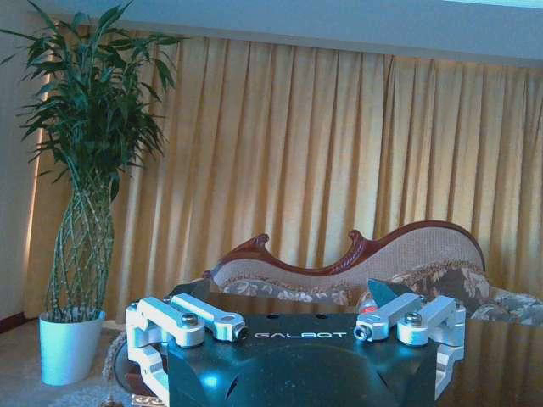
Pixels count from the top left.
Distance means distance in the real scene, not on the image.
Input: how far away is point (170, 263) from point (355, 165)
Output: Around 1.63 metres
Input: Give me the range from the camera to point (144, 159).
Output: Around 2.60 metres
Input: Point (503, 248) and point (529, 45): which one is nearer to the camera?
Output: Point (529, 45)
Input: How far is point (24, 260) from where the picture was taken?
Output: Around 2.53 metres
Input: What distance separates point (337, 191) from the camera?
Output: Around 2.58 metres
Input: Depth reading at point (170, 263)?
Output: Around 2.59 metres
Input: Is point (355, 165) more than 5 metres from where the picture was taken? Return a boolean.
Output: False
